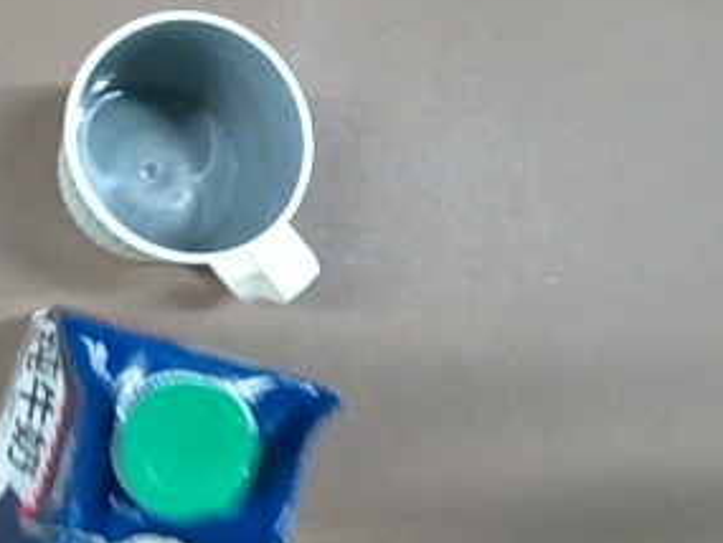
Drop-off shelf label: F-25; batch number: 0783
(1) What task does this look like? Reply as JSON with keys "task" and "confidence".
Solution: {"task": "possibly pouring a drink from the carton into the mug", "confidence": "low"}
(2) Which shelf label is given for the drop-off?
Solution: The drop-off shelf label is F-25.
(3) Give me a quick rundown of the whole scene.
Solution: A white mug with a grey-looking interior stands on a plain brownish surface, seen from above. Below it, partly cut off at the lower left, is a blue and white carton with a round green cap and Chinese characters on its side. The right side of the view is empty.
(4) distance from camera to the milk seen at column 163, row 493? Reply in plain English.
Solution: The milk seen at column 163, row 493 lies at roughly 0.201 m from the camera.
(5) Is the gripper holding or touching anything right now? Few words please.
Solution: No gripper or contact visible
